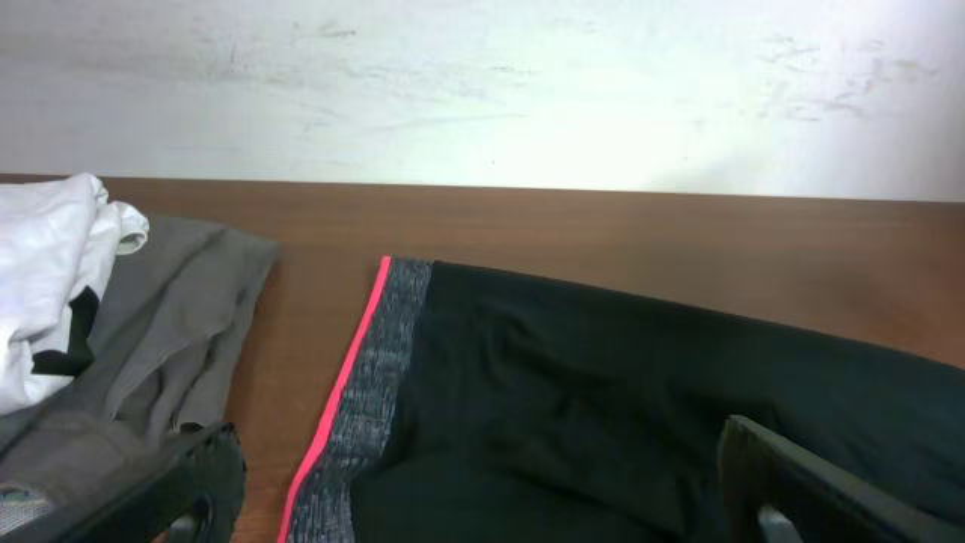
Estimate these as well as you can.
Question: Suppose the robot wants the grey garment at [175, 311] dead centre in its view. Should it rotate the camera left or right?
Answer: left

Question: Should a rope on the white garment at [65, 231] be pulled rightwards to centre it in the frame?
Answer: yes

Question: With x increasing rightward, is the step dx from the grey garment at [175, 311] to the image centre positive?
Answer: yes

